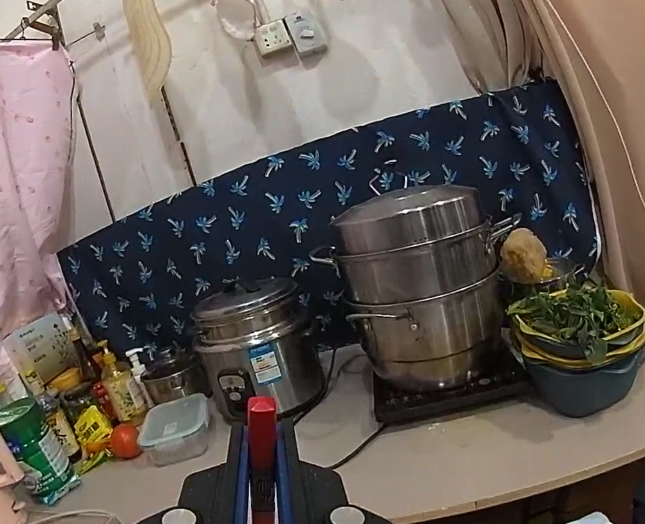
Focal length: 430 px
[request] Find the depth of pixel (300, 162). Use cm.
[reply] Pixel (300, 162) sits 99.8 cm from the camera.
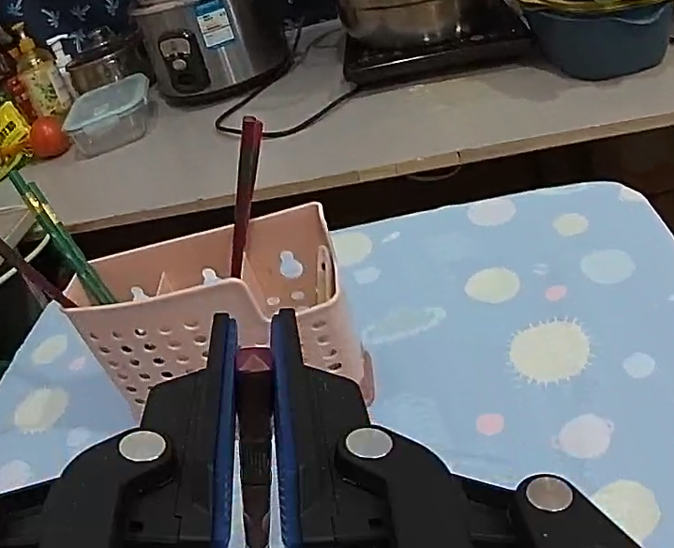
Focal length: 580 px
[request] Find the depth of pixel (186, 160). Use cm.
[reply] Pixel (186, 160) sits 77.8 cm from the camera.
